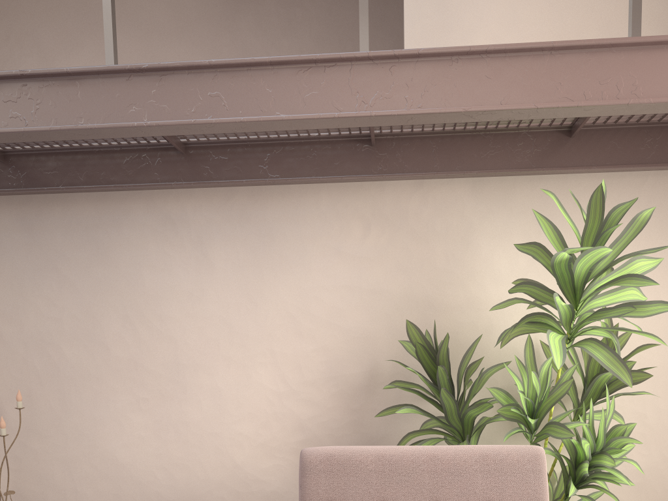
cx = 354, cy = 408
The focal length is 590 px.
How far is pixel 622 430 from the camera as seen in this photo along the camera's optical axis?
2134mm

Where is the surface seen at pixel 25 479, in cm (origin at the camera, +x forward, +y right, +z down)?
(293, -163, 35)

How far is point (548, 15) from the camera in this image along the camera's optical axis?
2.66 meters

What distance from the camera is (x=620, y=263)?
8.67 feet

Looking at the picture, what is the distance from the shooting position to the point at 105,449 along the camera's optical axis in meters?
2.89

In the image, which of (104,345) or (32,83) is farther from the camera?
(104,345)

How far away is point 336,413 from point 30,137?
1.60m

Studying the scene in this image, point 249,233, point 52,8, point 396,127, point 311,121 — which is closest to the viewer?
point 311,121

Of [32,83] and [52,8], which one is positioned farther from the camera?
[52,8]

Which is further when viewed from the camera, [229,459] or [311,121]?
[229,459]

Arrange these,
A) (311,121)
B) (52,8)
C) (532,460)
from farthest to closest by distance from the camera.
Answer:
1. (52,8)
2. (311,121)
3. (532,460)

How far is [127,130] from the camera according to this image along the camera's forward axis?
2035mm

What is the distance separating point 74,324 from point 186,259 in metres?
0.63

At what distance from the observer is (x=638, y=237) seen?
2.63 meters

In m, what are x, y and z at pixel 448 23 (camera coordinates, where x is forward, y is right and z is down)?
(2.69, 0.43, -1.75)

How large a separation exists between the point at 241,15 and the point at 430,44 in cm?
243

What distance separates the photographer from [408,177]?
2636 millimetres

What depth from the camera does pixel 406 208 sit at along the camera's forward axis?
8.81 ft

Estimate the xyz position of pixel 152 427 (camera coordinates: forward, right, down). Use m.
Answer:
(2.86, -0.98, 0.09)

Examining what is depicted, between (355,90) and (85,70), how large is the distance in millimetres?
917

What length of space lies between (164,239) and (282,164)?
65 cm

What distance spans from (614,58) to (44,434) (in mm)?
2853

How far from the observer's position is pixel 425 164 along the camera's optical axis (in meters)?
2.65
